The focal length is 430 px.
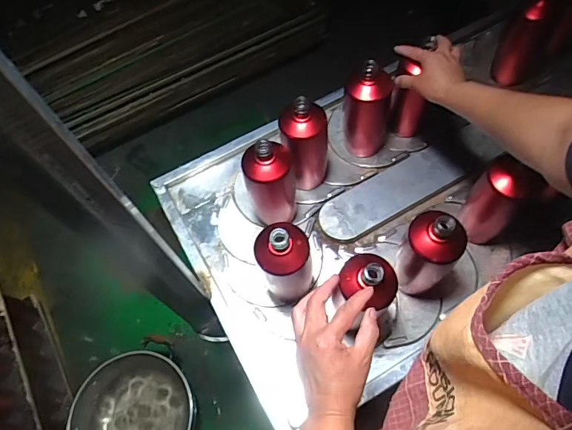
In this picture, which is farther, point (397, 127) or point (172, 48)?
point (172, 48)

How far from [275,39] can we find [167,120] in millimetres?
545

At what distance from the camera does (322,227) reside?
77.4 centimetres

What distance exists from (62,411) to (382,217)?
107.6 centimetres

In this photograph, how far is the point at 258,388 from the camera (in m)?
0.65

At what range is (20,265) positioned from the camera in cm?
150.4

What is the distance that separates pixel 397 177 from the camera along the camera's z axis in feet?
2.65

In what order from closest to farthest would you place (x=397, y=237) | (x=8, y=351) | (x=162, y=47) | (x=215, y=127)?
(x=397, y=237) → (x=8, y=351) → (x=162, y=47) → (x=215, y=127)

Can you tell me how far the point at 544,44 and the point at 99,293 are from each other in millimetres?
1510

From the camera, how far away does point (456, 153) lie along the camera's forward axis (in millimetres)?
827

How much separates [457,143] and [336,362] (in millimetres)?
577

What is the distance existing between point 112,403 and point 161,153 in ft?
3.16

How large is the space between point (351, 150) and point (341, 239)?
189 mm

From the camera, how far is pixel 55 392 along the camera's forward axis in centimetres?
123.4

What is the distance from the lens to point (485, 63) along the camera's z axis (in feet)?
3.01

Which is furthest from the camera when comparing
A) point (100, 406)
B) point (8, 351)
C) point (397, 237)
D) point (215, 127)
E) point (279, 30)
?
point (215, 127)

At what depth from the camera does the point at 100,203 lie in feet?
1.37

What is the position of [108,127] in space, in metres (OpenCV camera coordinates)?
(-0.660, -0.324, 1.590)

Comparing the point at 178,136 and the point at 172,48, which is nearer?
the point at 172,48

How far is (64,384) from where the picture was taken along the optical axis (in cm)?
126.9

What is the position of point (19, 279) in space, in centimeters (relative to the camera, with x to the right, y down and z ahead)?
(-95.6, 23.0, 153.5)

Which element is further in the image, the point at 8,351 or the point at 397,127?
the point at 8,351

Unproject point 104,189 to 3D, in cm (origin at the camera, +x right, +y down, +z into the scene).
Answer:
(-17.3, -2.4, 40.7)
